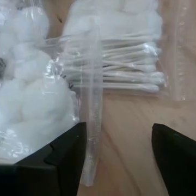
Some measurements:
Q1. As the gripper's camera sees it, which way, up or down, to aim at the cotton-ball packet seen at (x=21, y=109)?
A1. Up, toward the cotton-ball packet seen at (x=21, y=109).

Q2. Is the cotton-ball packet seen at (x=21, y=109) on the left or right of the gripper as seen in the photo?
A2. Left, I think.

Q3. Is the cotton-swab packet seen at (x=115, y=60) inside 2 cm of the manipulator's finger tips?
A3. no

